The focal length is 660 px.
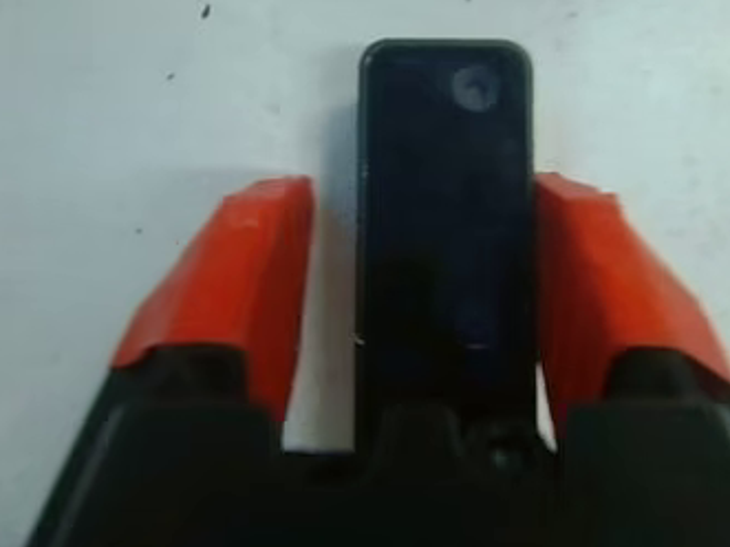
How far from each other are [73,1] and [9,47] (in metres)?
0.013

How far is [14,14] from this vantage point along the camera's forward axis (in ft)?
0.382

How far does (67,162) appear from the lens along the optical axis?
0.115 metres

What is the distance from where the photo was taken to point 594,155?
0.373ft

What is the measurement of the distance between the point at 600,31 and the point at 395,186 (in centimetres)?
4.9

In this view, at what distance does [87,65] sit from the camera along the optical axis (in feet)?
0.380

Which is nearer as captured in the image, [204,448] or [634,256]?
[204,448]

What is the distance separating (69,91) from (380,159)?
5.6 centimetres

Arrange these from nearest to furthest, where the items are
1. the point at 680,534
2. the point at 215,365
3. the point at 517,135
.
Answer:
1. the point at 680,534
2. the point at 215,365
3. the point at 517,135

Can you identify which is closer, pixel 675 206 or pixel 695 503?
pixel 695 503

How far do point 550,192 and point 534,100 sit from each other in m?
0.017

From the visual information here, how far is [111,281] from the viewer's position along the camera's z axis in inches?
4.49

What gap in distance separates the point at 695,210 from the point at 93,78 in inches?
4.25

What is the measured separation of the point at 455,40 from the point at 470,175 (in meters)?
0.022

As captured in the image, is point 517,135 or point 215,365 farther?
point 517,135

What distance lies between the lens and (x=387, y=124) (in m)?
0.105

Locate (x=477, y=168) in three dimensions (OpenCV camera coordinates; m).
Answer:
(0.018, -0.017, 0.104)

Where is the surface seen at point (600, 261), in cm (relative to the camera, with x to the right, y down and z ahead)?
(3.0, -0.2, 8.3)

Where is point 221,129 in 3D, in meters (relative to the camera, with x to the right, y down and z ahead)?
(-0.025, -0.025, 0.115)

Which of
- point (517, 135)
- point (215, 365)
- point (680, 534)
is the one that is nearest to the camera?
point (680, 534)

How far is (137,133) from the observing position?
11.5 centimetres

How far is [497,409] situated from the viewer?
0.103m

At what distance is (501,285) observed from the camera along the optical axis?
0.103 metres
